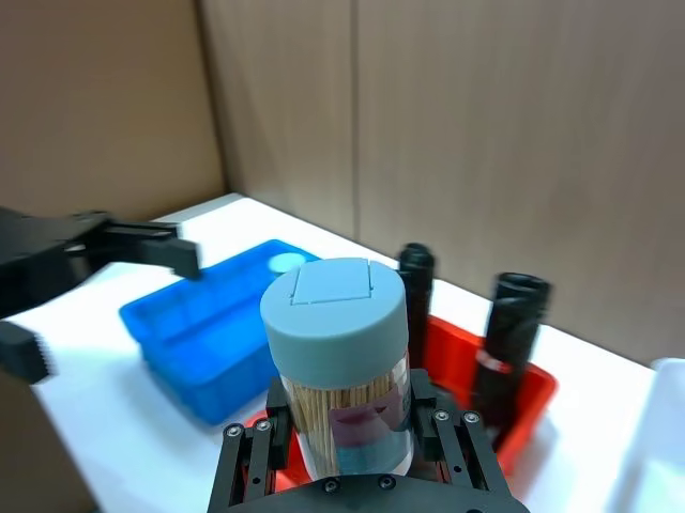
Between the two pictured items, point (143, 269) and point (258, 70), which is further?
point (258, 70)

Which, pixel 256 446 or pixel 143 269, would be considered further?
pixel 143 269

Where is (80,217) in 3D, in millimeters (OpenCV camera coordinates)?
(-135, -21, 218)

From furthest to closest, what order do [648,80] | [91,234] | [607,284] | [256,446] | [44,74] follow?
[44,74] → [607,284] → [648,80] → [91,234] → [256,446]

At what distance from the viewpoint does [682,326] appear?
0.444 meters

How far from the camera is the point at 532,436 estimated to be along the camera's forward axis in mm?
412

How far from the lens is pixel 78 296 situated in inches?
24.77

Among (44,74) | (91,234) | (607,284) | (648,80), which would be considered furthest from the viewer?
(44,74)

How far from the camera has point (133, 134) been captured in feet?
2.573

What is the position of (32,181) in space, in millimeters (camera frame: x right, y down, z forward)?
(-510, -126, 691)

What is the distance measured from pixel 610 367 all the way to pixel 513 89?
342 millimetres

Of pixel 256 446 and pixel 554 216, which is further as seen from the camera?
pixel 554 216

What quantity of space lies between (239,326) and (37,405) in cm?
53.3

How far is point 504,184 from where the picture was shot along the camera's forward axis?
0.521 meters

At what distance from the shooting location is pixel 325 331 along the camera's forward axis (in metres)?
0.115

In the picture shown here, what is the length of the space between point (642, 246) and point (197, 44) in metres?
0.818

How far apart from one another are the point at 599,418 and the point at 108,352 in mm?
568

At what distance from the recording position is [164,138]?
833 mm

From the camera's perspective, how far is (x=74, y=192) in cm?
74.3

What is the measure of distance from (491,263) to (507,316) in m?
0.253

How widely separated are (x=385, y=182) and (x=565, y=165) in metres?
0.262

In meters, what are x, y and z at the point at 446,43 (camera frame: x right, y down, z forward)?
(0.128, -0.258, 0.503)

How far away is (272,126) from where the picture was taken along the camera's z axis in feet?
2.598
